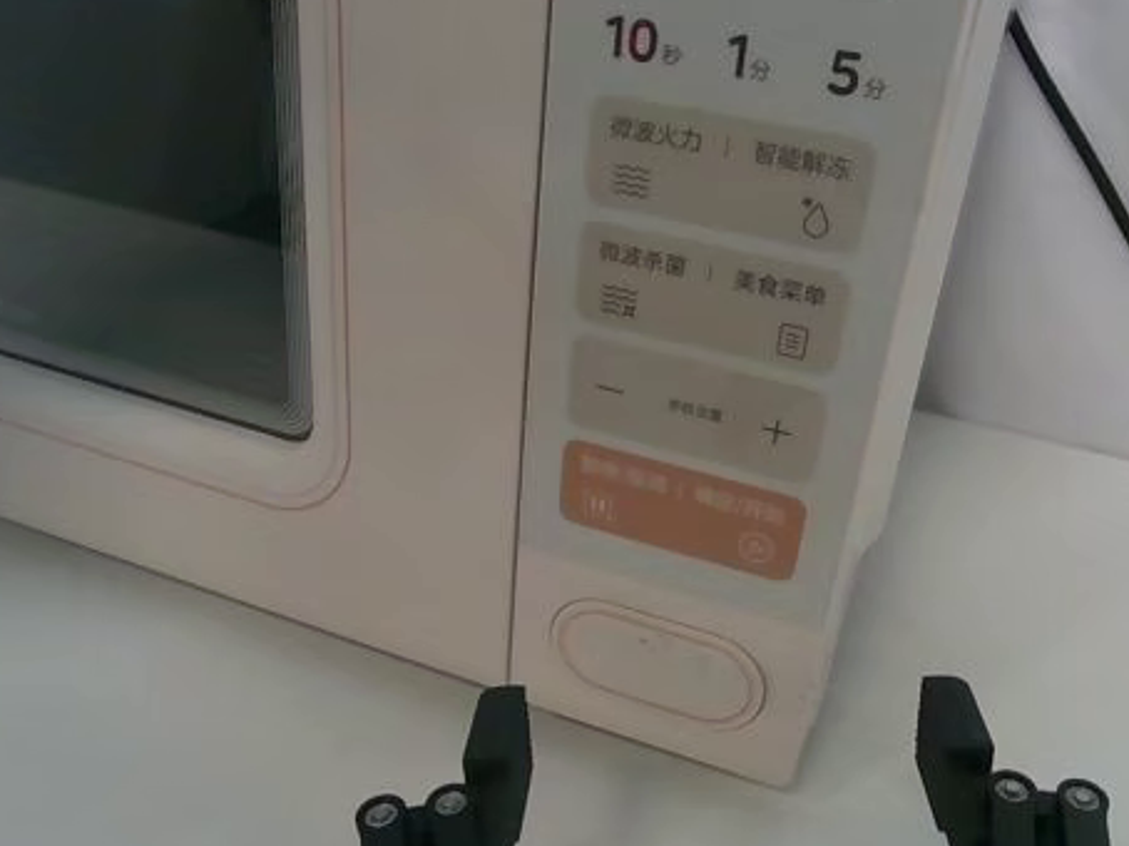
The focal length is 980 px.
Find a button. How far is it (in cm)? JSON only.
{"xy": [657, 660], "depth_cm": 24.8}
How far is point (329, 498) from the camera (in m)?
0.27
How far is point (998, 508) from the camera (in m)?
0.43
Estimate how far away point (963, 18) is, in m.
0.17
